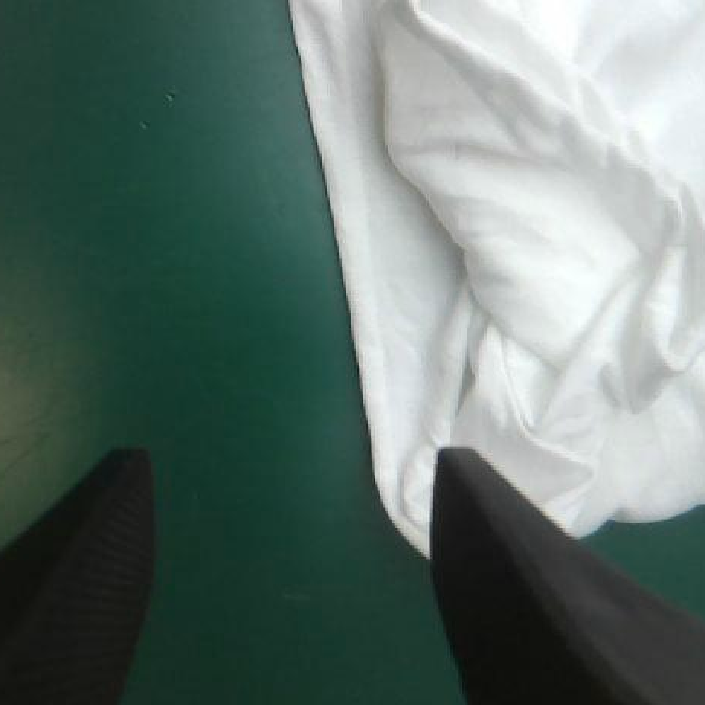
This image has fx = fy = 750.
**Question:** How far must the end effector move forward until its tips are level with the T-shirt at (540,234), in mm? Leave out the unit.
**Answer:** 134

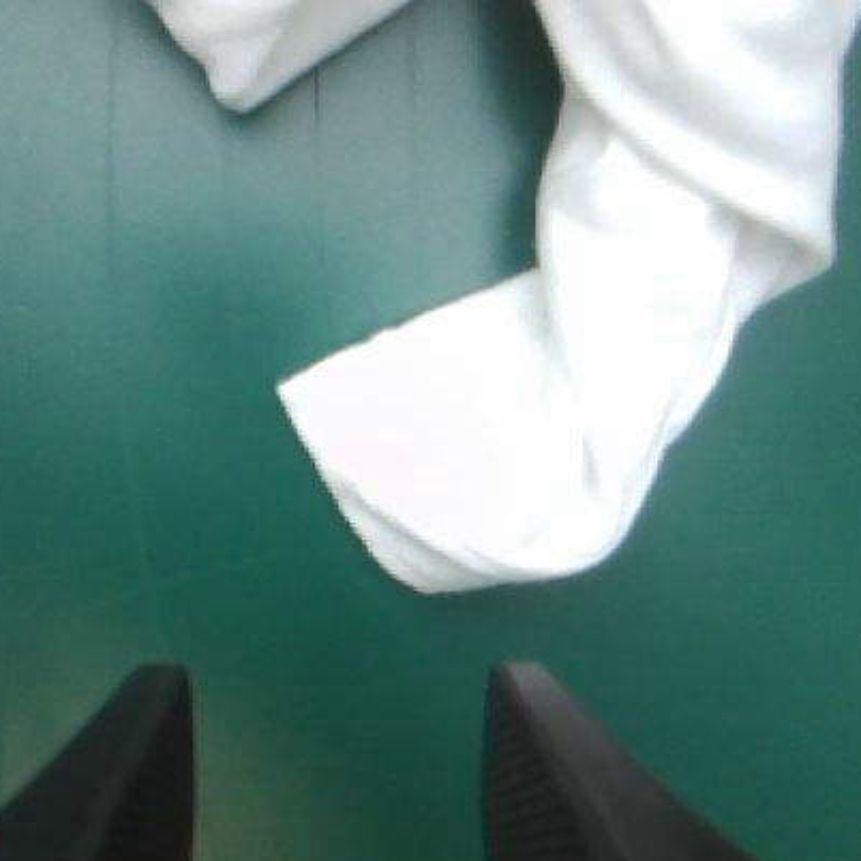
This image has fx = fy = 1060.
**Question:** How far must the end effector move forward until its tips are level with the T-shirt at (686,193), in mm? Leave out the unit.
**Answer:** 55

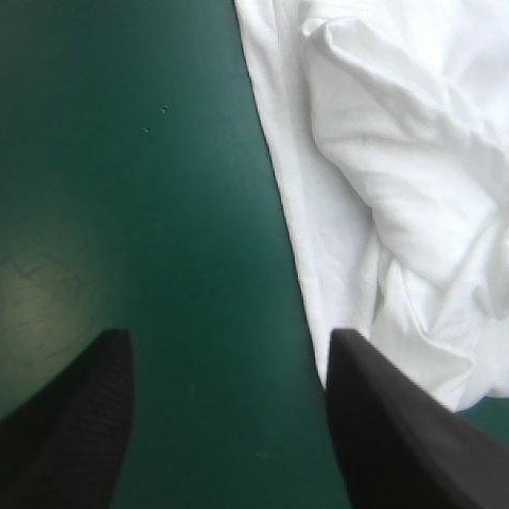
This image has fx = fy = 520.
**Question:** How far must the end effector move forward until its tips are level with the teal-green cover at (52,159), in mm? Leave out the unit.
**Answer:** 169

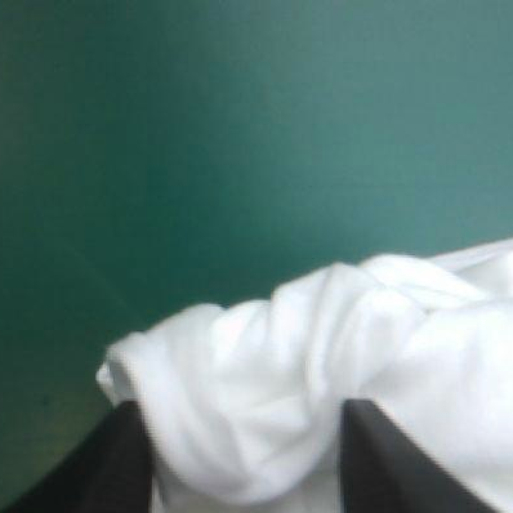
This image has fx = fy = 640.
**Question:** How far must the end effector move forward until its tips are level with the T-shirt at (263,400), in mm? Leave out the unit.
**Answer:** 9

